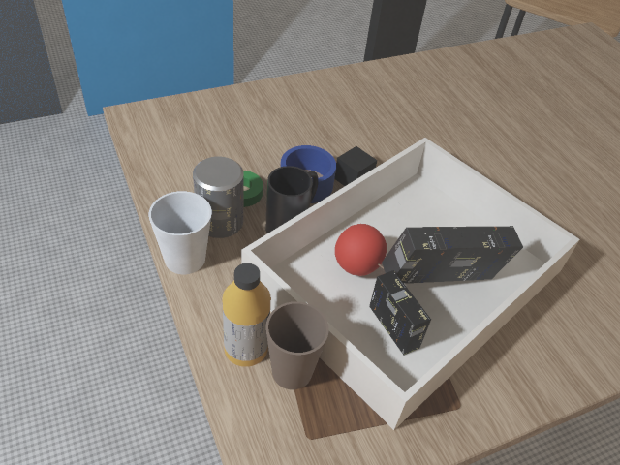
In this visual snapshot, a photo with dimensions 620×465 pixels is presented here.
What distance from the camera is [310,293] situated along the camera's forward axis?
2.949 feet

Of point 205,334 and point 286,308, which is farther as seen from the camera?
point 205,334

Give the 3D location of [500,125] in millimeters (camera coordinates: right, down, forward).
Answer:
(376, -211, 1219)

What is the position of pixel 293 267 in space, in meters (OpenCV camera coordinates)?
(-0.026, 0.053, 0.928)

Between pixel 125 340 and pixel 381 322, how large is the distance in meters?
1.090

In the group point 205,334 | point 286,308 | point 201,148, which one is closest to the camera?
point 286,308

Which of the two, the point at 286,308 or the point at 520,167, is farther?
the point at 520,167

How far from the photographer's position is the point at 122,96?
2.395 metres

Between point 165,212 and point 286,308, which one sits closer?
point 286,308

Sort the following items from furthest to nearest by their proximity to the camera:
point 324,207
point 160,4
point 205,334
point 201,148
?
point 160,4, point 201,148, point 324,207, point 205,334

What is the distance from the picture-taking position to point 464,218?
1030 mm

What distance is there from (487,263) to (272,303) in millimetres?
314

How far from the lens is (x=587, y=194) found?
43.37 inches

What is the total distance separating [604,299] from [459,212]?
0.258 metres

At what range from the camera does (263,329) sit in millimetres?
767

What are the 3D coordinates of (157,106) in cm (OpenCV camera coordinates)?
(-29.0, -24.0, 117.1)

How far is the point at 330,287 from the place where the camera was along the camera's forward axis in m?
0.909

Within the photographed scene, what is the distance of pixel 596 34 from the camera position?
150.3cm

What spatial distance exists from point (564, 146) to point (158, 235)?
31.39 inches

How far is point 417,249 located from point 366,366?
0.170 meters

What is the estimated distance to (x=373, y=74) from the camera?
1305 mm

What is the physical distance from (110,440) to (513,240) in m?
1.160

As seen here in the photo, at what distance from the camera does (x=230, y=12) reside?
7.630 ft
